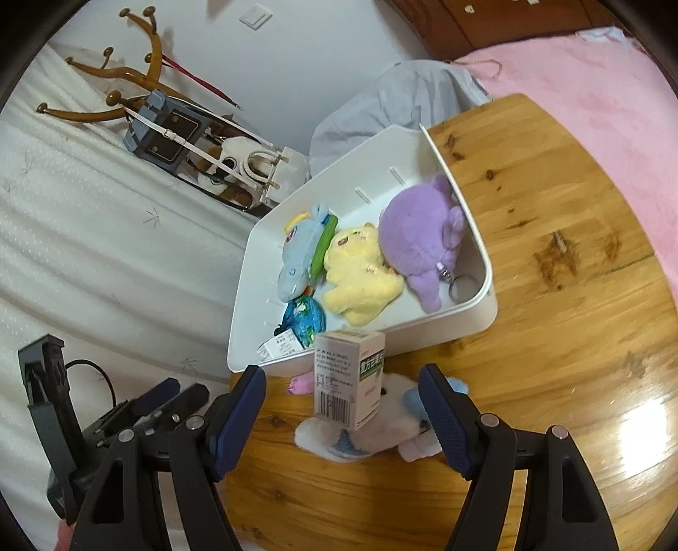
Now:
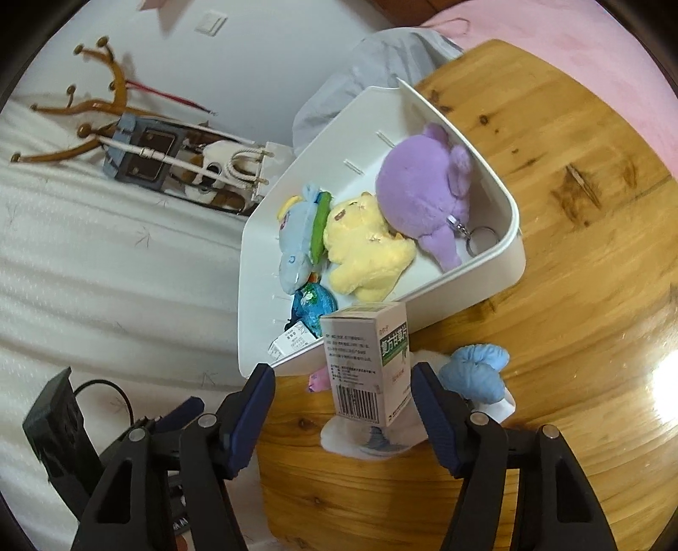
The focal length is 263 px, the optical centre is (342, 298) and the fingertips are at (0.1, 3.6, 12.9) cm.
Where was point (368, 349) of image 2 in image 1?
[349, 366]
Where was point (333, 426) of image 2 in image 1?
[308, 426]
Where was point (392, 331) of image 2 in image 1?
[371, 355]
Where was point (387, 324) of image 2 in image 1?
[369, 349]
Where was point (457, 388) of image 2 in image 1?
[416, 410]
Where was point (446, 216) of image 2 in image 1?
[435, 263]
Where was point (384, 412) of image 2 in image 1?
[354, 418]
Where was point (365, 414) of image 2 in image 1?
[339, 418]
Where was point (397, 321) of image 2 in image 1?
[376, 347]
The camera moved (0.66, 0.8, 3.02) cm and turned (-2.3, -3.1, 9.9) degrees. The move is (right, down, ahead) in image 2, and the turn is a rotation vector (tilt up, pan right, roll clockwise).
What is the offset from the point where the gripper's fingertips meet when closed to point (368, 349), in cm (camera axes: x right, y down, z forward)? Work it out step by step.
Same point in image 1: (349, 366)
Lens distortion: small
With the camera's turn undone = (349, 366) rotated by (2.3, 3.1, -9.9) degrees = (374, 352)
Shift in x = 374 − 368 = 6 px, too small to triangulate
Depth ≈ 11.8 cm
Right of the camera = (x − centre x) × depth ÷ focal length = (368 − 342) × 11.8 ÷ 263 = 1.2 cm
Down from the camera = (y − centre y) × depth ÷ focal length = (349 − 298) × 11.8 ÷ 263 = 2.3 cm
From the fingertips = (right, down, depth) − fingertips = (1.2, 2.3, 11.8) − (0.1, 3.6, 12.9) = (1.1, -1.3, -1.1) cm
Between the fingers? maybe
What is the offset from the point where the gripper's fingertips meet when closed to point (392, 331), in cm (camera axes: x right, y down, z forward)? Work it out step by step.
Same point in image 1: (371, 355)
Lens distortion: small
With the camera's turn undone = (371, 355) rotated by (2.3, 3.1, -9.9) degrees = (394, 337)
Shift in y = 337 − 331 = 6 px, too small to triangulate
Depth ≈ 12.5 cm
Right of the camera = (x − centre x) × depth ÷ focal length = (392 − 342) × 12.5 ÷ 263 = 2.4 cm
Down from the camera = (y − centre y) × depth ÷ focal length = (331 − 298) × 12.5 ÷ 263 = 1.6 cm
From the fingertips = (right, down, depth) − fingertips = (2.4, 1.6, 12.5) − (0.1, 3.6, 12.9) = (2.3, -2.0, -0.4) cm
Between the fingers? no
